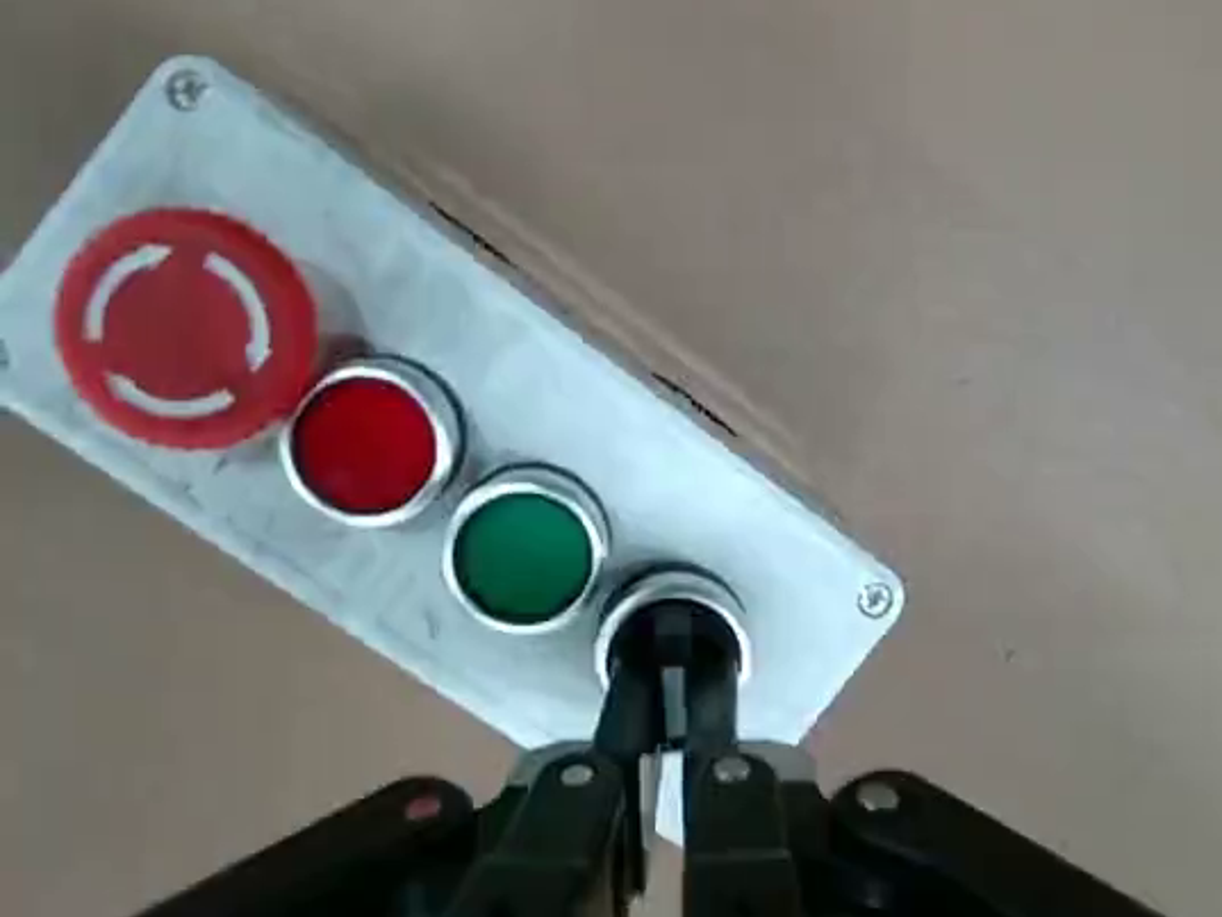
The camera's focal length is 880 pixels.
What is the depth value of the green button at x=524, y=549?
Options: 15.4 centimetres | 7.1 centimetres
15.4 centimetres
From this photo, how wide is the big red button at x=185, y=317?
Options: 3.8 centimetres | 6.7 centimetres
3.8 centimetres
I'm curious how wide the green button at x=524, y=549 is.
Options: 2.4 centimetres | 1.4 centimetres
2.4 centimetres
